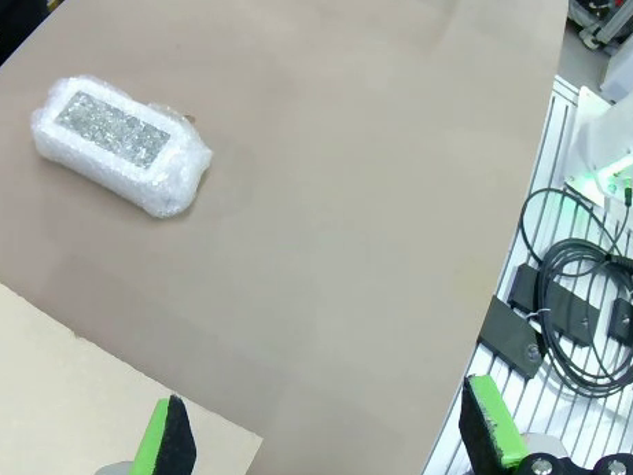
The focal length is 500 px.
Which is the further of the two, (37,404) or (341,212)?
(341,212)

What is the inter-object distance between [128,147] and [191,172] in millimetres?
61

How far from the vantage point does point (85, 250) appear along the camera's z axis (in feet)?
1.389

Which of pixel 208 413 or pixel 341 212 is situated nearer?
pixel 208 413

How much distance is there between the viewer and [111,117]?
417 millimetres

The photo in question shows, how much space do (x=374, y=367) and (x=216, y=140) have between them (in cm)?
26.7

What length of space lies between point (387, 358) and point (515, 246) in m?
0.335

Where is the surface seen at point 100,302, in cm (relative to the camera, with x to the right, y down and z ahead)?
(-19.2, 5.7, 41.1)

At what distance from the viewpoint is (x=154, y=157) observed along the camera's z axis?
41.1 centimetres

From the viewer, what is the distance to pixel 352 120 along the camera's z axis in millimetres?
521

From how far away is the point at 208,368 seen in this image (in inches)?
16.14

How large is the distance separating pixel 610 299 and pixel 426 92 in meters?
0.442

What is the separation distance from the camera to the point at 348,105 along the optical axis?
52.7 cm

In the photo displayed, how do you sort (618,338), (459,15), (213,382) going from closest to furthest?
(213,382)
(459,15)
(618,338)

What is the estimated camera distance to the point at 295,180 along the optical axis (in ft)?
1.591

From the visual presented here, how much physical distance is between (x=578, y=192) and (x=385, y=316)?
47.5 cm

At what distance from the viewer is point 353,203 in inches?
19.21

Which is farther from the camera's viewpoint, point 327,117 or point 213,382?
point 327,117

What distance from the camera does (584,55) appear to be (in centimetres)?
200.5

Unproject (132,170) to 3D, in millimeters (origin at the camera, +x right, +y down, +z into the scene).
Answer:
(-157, -58, 403)

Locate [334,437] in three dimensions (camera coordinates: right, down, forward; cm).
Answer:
(1.6, 17.4, 41.0)

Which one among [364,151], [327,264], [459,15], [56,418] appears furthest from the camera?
[459,15]

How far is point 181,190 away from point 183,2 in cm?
27.4
